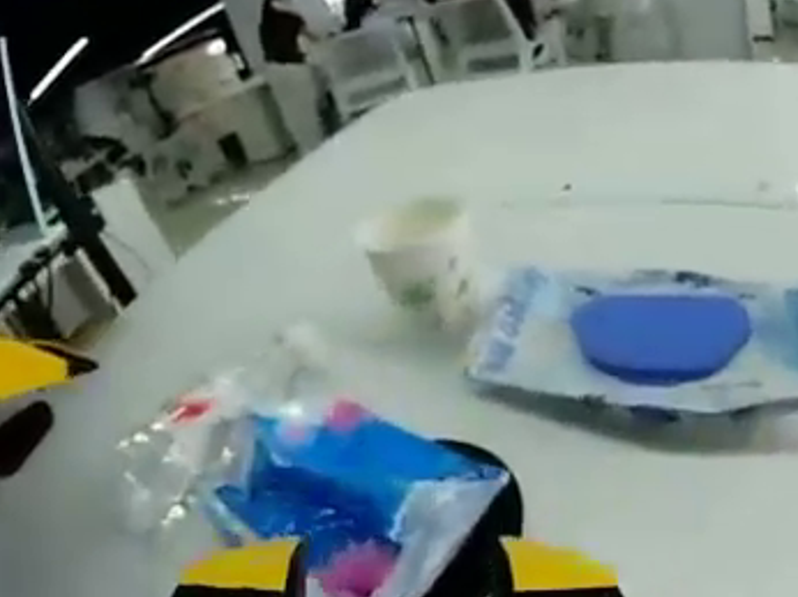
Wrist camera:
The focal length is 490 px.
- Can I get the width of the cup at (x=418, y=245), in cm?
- Somewhere near 6.0 cm.
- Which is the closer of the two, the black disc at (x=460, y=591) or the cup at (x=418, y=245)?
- The closer one is the black disc.
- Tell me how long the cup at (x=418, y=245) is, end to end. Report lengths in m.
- It comes to about 0.091 m.
